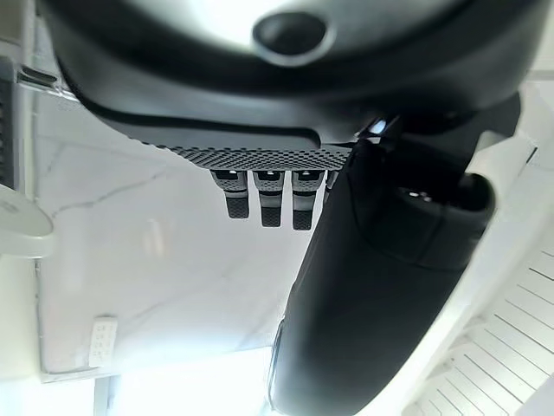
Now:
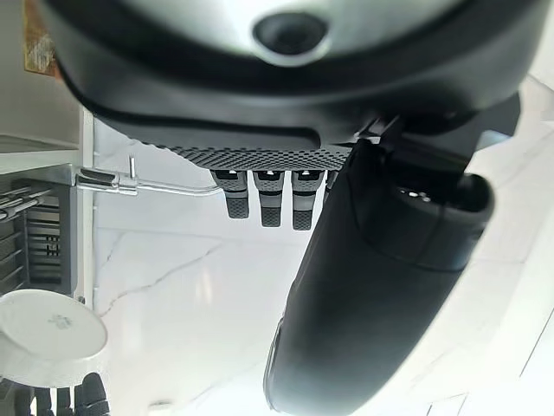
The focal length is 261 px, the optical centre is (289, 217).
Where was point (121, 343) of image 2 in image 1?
[64, 257]
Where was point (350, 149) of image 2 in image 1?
on the gripper
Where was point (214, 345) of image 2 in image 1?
[159, 267]
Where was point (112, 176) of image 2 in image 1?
[53, 78]
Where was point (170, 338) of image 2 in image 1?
[114, 256]
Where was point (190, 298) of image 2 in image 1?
[135, 220]
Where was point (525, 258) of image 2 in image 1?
hidden
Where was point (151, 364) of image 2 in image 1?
[96, 279]
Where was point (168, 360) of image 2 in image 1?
[113, 278]
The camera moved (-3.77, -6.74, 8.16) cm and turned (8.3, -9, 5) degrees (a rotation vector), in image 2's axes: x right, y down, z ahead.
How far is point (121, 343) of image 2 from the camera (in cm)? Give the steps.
Same point in image 1: (64, 257)
Lens distortion: small
Without the rotation = (64, 257) rotated by (-8.3, 9, -5) degrees = (126, 307)
Shift in y = 307 - 343 = -36 px
Pixels from centre = 307 - 217 = 90 px
Depth = (focal length * move down - pixels from centre * move ahead) / shift = (261 * (-6.74) - 90 * 8.16) / (-36) = (-1759.14 - 734.4) / (-36) = -2493.54 / (-36) = 69.3 cm
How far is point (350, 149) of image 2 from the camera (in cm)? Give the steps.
Same point in image 1: it moves with the camera, so can't triangulate
Depth by eye ~ 8.9 cm
